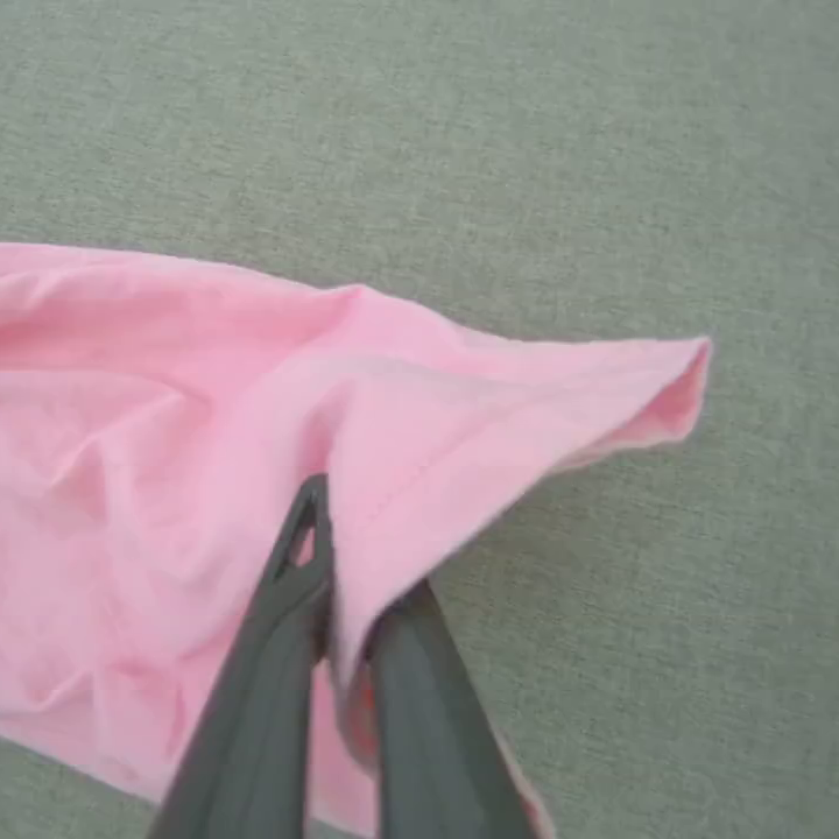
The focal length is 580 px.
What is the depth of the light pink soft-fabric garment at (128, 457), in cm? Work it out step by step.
Actual span ≈ 14.6 cm
Edges: (79, 768), (160, 257)
Apparent span = √((160 - 79)² + (768 - 257)²) = 517 px
Depth = focal length · actual span / apparent span = 580 · 14.6 / 517 = 16.4 cm
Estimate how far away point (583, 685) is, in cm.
16.0
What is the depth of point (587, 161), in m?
0.202
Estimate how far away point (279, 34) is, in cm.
22.9
